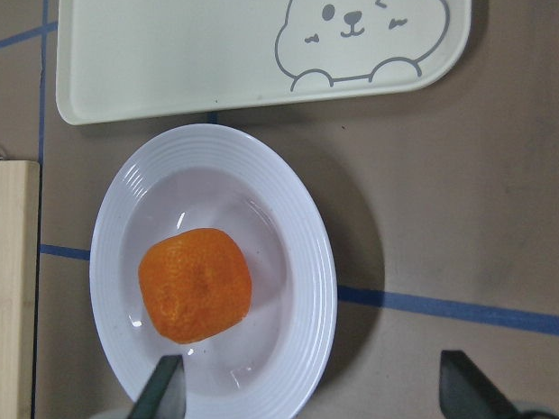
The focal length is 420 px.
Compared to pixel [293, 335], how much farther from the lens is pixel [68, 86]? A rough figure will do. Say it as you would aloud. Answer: sixteen centimetres
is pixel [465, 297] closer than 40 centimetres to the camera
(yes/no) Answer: yes
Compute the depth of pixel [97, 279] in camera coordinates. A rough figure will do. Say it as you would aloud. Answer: thirty-five centimetres
